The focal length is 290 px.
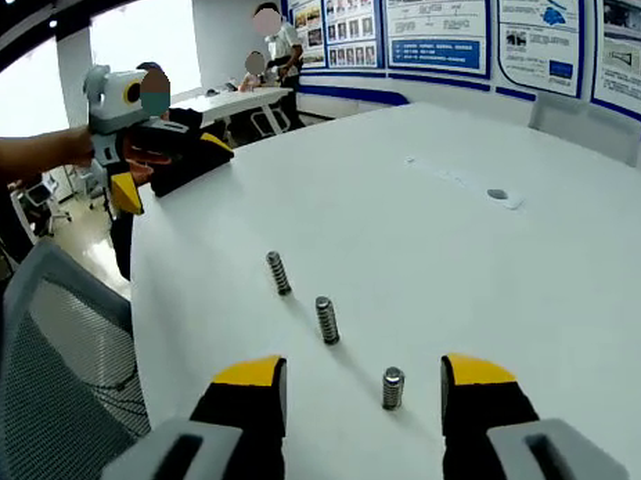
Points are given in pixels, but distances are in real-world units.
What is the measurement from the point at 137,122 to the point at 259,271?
245 mm

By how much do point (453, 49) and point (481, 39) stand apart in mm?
296

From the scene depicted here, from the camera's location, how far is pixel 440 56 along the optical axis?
2.016 m

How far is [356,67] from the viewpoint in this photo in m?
3.016

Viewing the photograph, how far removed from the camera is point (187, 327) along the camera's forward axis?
12.20 inches

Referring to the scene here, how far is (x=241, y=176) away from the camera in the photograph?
66.1cm

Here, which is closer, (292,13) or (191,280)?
(191,280)

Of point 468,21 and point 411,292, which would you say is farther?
point 468,21

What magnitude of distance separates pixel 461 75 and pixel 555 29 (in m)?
0.958

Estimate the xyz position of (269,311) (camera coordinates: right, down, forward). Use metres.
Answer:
(-0.058, 0.080, 0.318)

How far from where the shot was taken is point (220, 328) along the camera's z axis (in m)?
0.305

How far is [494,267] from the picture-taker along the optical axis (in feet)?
1.025

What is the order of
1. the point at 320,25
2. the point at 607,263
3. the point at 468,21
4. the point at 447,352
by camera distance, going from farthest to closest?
the point at 320,25 → the point at 468,21 → the point at 607,263 → the point at 447,352

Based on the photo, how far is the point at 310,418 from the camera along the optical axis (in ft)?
0.694

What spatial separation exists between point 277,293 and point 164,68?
4.653 m

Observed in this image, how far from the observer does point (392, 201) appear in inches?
18.58

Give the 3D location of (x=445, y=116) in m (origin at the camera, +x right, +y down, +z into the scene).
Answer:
(0.441, -0.446, 0.919)

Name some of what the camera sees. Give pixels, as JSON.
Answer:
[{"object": "mesh chair", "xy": [57, 364]}]
